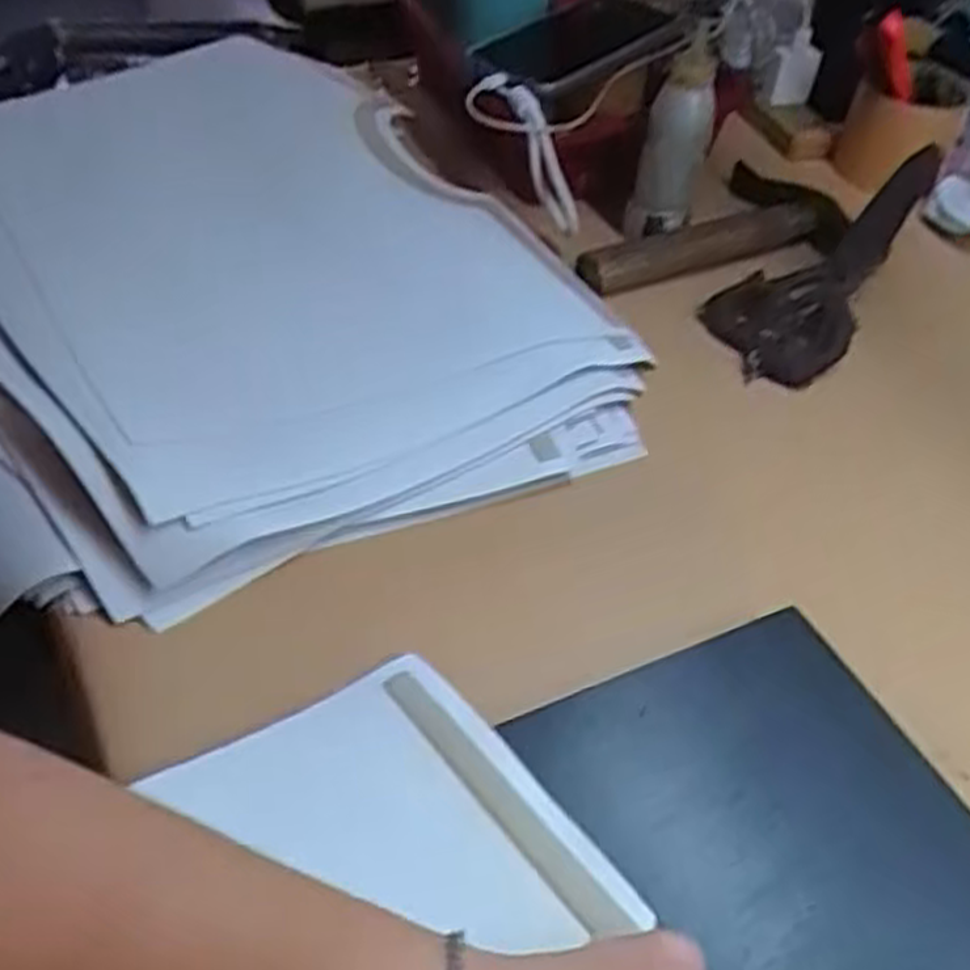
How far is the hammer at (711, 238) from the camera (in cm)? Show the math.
Edges: (574, 265), (845, 214)
Real size across the line of sight: about 18.2 cm
Size in pixels = sqrt((845 - 574)^2 + (265 - 214)^2) = 276 px
Focal length: about 1010 px
Depth = focal length * real size / size in pixels = 1010 * 18.2 / 276 = 66.6 cm
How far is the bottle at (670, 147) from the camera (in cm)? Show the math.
Edges: (702, 29), (652, 233)
Real size across the line of sight: about 13.2 cm
Size in pixels = sqrt((702 - 652)^2 + (233 - 29)^2) = 210 px
Depth = focal length * real size / size in pixels = 1010 * 13.2 / 210 = 63.5 cm
